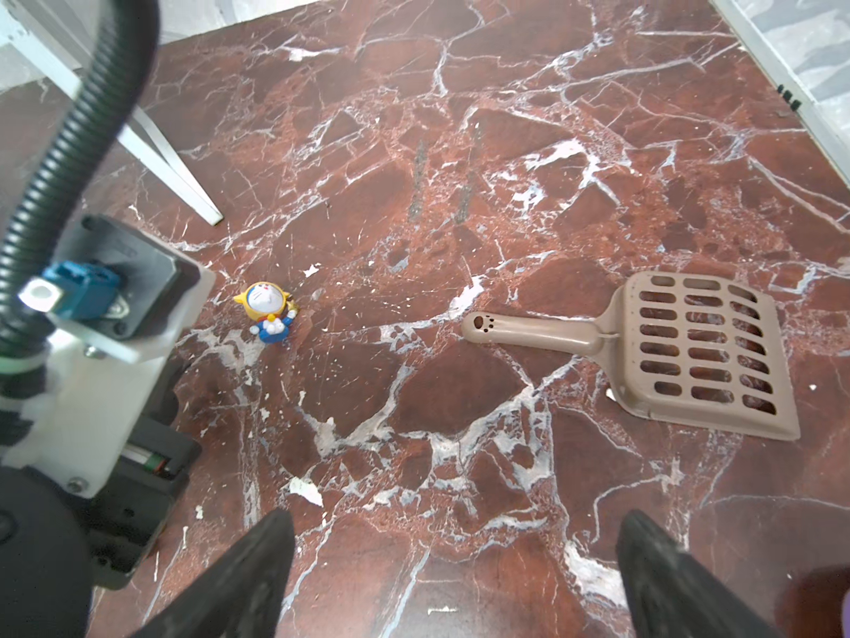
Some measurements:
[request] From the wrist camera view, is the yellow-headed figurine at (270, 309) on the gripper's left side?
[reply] yes
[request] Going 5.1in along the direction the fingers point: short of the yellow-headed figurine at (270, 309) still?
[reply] yes
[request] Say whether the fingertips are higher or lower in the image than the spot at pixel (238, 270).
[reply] lower
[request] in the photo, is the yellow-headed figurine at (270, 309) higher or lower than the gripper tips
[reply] higher
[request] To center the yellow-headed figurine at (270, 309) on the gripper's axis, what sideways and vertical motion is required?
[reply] 5.1in left, 1.0in down
